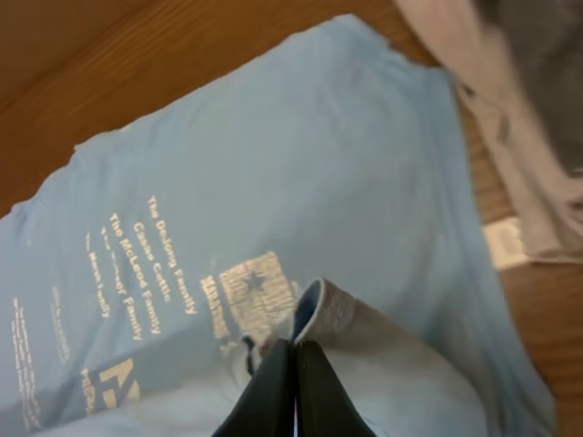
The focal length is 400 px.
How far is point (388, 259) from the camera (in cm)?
25.8
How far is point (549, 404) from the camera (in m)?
0.209
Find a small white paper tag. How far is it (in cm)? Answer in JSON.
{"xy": [504, 231], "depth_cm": 23.1}
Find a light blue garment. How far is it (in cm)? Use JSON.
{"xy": [288, 181], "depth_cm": 29.8}
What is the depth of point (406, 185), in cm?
26.1
